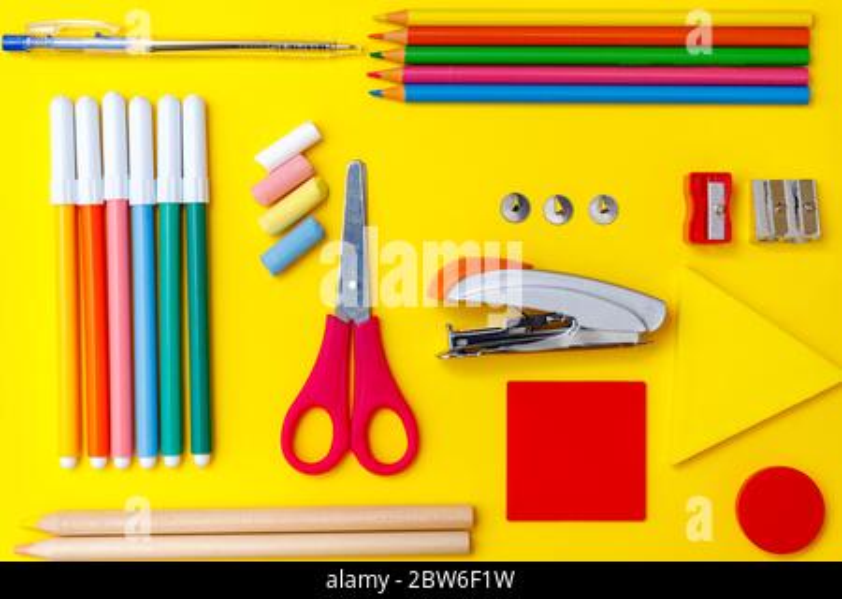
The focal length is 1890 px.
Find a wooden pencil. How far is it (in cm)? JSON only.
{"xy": [253, 547], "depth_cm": 75.1}
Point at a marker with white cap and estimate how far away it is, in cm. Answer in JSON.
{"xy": [118, 279], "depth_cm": 75.0}
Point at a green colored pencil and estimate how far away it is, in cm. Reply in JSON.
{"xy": [605, 57], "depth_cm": 75.1}
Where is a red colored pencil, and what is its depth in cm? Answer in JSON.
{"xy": [595, 34], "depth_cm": 75.2}
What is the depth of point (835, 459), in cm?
76.6
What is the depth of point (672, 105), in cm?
75.8
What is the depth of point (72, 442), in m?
0.756
